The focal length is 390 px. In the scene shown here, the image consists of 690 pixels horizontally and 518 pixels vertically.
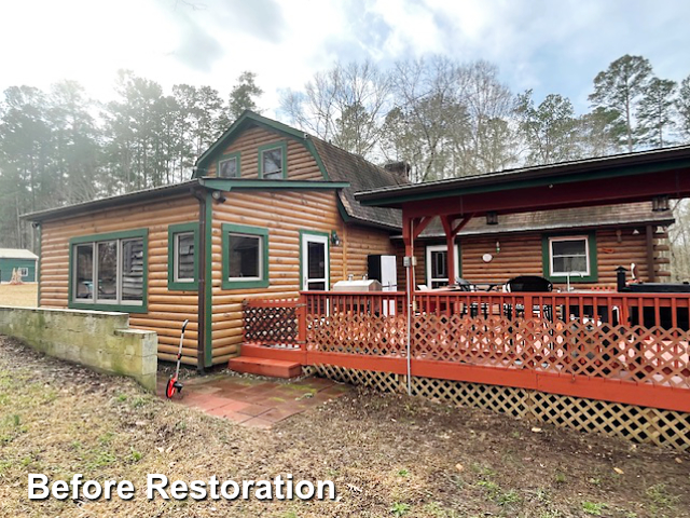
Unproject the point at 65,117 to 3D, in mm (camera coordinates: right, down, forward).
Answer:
(-21714, -11003, 30297)

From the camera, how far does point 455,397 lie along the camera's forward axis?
4723 mm

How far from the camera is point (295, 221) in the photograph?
8.14 metres

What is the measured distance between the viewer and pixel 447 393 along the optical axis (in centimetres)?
477

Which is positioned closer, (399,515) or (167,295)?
(399,515)

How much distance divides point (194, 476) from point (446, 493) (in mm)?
1832

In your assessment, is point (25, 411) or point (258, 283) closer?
point (25, 411)

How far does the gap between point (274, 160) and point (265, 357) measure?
722 centimetres

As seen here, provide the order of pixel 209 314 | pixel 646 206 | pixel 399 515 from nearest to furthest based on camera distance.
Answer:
pixel 399 515, pixel 209 314, pixel 646 206

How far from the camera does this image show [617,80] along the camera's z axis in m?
18.5

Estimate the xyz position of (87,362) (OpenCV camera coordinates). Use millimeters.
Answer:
(-3523, 1411, 5348)

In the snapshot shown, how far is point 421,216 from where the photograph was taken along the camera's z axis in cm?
542

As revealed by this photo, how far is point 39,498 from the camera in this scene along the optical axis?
101 inches

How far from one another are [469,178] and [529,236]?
6.45 metres

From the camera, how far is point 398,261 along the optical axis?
12.5m

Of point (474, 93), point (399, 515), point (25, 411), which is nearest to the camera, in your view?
point (399, 515)

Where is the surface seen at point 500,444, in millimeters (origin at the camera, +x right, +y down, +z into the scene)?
(1476, 1752, 3699)

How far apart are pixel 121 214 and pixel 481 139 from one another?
1834cm

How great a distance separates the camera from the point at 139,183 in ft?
94.5

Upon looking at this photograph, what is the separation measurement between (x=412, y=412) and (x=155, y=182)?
2894 cm

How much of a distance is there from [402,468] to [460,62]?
22709 mm

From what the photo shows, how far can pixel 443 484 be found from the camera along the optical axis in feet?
9.53

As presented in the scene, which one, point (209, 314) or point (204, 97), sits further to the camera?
point (204, 97)
